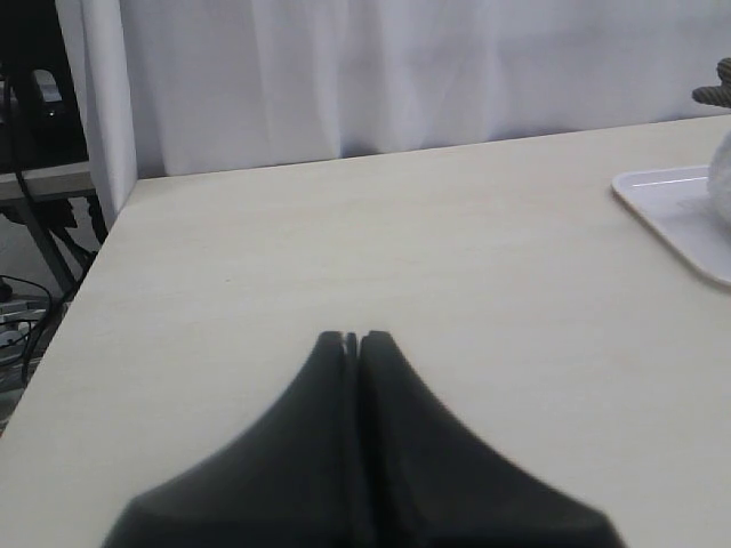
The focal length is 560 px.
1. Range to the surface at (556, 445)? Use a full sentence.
Judging by eye, the surface at (556, 445) is 312 millimeters from the camera.
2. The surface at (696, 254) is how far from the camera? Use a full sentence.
From the viewpoint of this photo, the surface at (696, 254) is 444 millimeters away.
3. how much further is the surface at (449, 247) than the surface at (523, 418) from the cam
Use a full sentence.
The extra depth of the surface at (449, 247) over the surface at (523, 418) is 166 millimeters.
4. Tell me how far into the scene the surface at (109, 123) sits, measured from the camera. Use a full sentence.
The range from the camera to the surface at (109, 123) is 612 millimeters.
